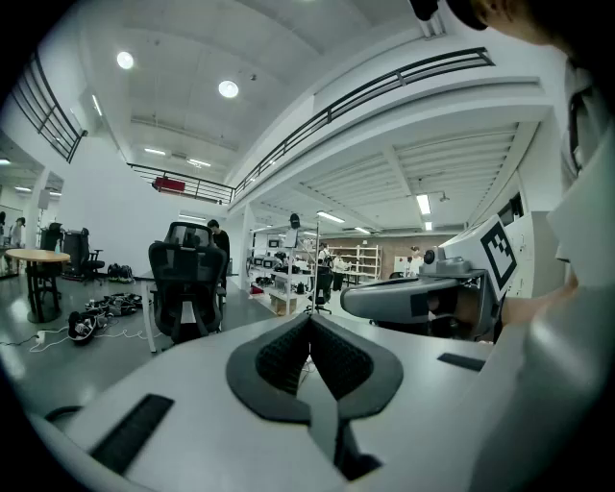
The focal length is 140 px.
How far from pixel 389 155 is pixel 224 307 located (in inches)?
142.34

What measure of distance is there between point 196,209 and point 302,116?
4.924 m

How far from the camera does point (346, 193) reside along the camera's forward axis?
10.999 feet

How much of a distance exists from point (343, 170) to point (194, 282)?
2701mm

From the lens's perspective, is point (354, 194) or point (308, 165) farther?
point (354, 194)

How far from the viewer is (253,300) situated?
9.795 feet

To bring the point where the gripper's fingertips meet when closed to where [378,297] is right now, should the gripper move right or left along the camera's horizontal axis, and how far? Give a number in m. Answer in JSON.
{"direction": "right", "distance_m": 0.050}

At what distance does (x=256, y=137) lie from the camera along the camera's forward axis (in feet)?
16.467

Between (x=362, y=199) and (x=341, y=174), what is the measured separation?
1230mm

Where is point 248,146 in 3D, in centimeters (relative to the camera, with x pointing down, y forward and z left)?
(-434.4, 558.8, 268.4)

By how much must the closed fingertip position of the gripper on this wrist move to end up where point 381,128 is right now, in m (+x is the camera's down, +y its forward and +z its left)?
(-1.321, 1.151, -0.798)

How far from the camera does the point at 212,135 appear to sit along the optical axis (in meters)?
4.880

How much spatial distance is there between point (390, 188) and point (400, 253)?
3.575 metres

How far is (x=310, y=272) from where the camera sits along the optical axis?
261.8 centimetres

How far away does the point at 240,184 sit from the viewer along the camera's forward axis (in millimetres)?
5392

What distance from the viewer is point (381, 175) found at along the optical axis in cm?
242.7

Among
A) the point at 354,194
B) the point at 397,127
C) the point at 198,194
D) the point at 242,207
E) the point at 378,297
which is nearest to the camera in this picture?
the point at 378,297

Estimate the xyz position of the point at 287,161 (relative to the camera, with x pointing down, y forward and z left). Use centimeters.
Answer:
(-146.3, 241.6, 36.5)

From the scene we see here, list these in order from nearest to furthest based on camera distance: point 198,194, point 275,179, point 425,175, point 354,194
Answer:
1. point 425,175
2. point 275,179
3. point 354,194
4. point 198,194

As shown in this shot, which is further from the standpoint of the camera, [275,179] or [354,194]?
[354,194]

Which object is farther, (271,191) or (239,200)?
(239,200)

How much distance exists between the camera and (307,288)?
269.0cm

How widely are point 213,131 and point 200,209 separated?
3.534 metres

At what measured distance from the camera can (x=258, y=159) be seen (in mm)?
5513

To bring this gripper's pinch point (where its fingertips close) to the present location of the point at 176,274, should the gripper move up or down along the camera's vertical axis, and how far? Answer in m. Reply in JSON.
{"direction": "down", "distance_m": 0.155}

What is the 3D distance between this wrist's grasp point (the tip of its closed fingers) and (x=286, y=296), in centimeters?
226.7

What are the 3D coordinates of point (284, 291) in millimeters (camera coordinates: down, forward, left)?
(891, 2547, 420)
